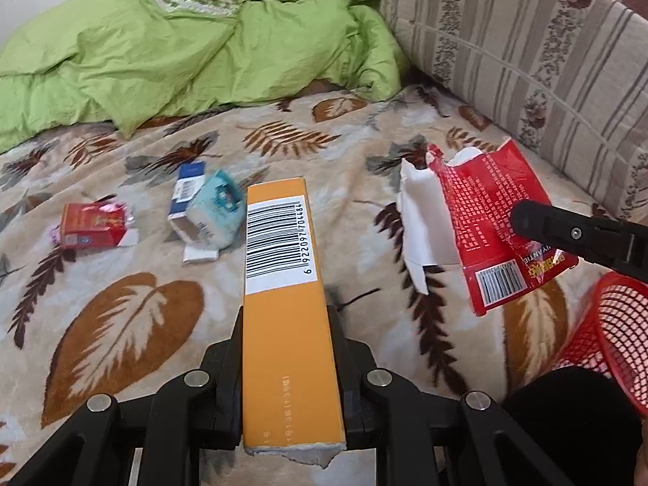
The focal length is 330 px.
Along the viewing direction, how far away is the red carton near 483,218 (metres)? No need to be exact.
about 0.14m
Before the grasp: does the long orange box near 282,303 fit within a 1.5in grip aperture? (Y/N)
Y
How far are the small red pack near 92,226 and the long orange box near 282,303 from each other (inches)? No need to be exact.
about 11in
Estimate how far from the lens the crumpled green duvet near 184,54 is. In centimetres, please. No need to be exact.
about 55cm
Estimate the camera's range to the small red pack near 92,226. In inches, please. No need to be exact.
about 12in
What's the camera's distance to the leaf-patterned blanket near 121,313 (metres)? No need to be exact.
about 0.24m
